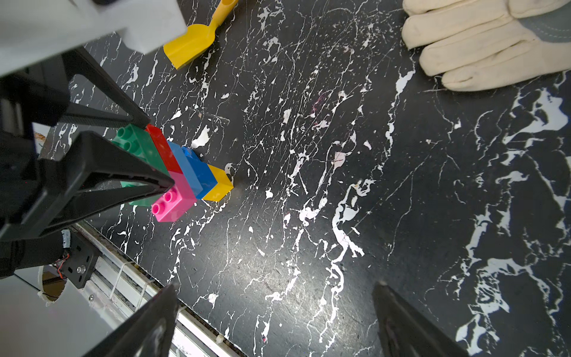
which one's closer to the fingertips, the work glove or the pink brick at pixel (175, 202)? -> the pink brick
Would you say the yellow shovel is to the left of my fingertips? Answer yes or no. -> yes
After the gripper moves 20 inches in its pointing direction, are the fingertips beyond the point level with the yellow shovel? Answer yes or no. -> yes
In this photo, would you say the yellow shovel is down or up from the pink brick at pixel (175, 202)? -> up
